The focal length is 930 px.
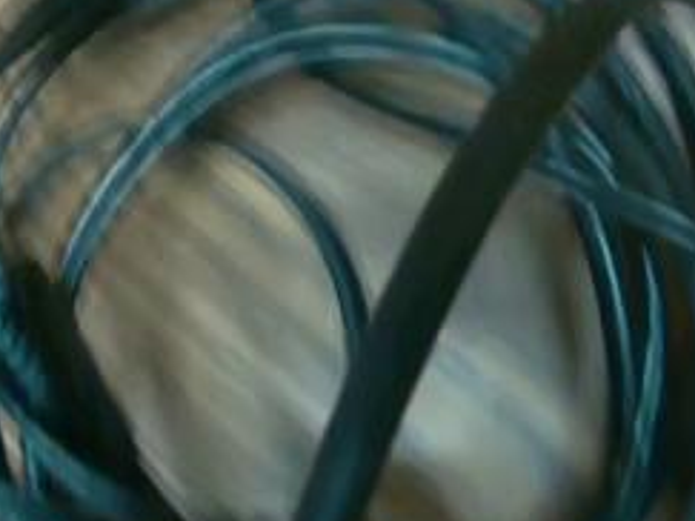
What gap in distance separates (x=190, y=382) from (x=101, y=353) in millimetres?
19

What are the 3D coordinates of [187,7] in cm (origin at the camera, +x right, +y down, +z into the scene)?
(-3.1, -4.9, 17.8)

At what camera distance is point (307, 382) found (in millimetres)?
165

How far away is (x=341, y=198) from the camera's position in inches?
6.59

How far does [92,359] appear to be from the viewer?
17.4 centimetres

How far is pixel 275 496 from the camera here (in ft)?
0.539

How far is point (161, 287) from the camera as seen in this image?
173 mm

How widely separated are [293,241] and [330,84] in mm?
29

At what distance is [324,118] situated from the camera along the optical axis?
6.68 inches

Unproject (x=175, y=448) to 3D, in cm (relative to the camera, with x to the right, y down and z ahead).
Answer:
(-3.2, 3.5, 16.9)

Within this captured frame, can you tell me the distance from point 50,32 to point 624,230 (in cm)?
11.3

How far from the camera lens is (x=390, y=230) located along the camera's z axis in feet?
0.542

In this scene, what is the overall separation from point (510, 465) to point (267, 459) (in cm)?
4.2

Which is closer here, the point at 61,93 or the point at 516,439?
the point at 516,439

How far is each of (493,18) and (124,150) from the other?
71mm

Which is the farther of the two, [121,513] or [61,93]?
[61,93]

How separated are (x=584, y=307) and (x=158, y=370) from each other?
0.076 m

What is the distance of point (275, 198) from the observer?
0.170m

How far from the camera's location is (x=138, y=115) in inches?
6.98

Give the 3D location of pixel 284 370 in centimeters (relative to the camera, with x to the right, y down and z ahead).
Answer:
(-1.2, 2.0, 16.6)
